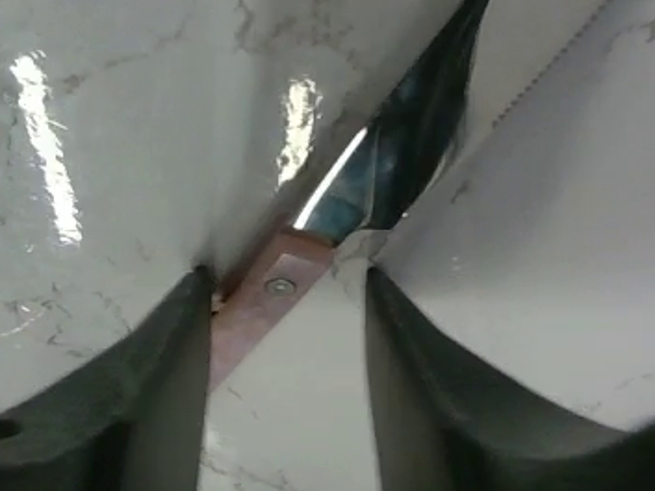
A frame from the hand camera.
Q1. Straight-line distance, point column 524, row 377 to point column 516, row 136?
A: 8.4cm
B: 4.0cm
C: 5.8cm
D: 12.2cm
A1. A

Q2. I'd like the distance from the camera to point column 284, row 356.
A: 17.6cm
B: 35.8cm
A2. A

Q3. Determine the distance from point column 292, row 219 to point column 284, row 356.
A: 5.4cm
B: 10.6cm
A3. A

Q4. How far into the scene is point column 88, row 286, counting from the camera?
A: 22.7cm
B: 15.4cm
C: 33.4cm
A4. B

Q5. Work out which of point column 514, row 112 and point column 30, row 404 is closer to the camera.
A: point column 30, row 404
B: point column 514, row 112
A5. A

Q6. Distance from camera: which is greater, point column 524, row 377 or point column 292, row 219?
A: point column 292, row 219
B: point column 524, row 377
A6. B

